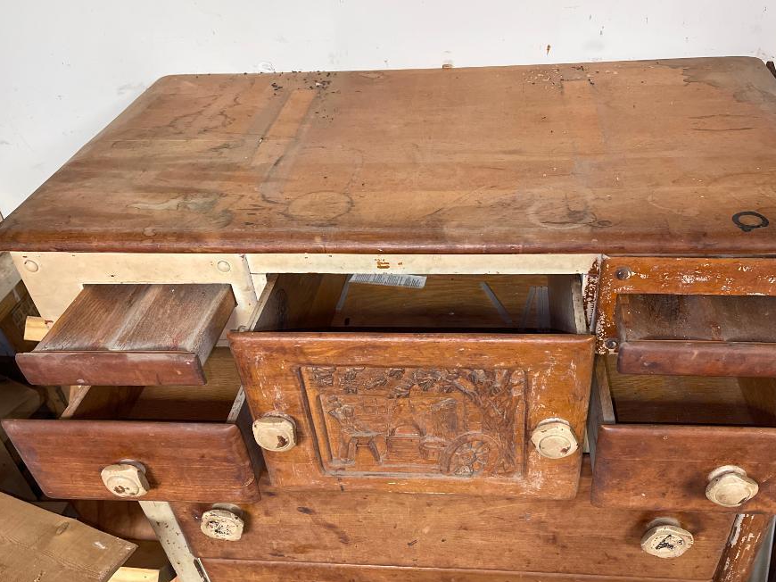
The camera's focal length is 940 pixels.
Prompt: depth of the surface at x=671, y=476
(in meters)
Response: It's roughly 0.948 m from the lens.

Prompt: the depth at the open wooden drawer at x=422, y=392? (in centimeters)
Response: It's roughly 93.7 cm from the lens.

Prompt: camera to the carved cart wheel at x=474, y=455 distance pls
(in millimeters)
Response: It's about 978 mm away.

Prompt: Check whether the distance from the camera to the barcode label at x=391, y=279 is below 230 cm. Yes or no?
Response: Yes.

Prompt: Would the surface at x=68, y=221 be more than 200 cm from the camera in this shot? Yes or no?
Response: No.

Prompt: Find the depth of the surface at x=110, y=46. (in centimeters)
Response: Approximately 136.2 cm.

